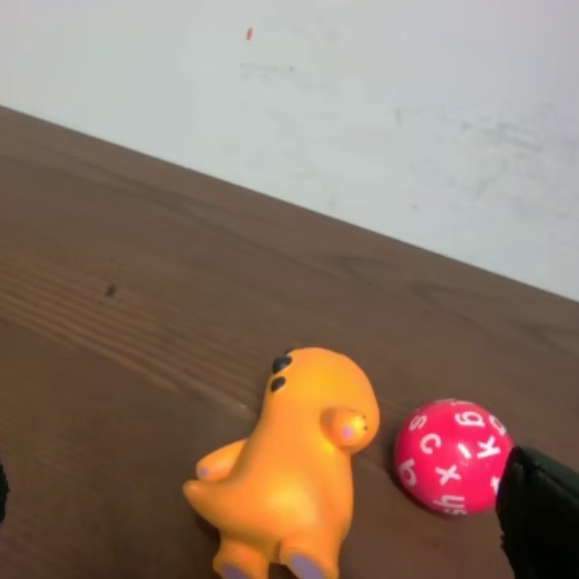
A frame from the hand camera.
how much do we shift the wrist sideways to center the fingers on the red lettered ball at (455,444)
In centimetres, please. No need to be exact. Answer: From here, 11 cm to the right.
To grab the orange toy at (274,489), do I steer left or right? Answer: Right!
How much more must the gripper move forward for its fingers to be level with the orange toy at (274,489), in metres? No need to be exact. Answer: About 0.09 m, forward only.
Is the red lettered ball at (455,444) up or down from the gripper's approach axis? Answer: Go down.
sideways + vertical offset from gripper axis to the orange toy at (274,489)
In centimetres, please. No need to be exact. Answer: Go 1 cm to the right and 10 cm down.
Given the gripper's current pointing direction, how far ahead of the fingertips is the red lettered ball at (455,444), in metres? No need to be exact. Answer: Approximately 0.15 m.
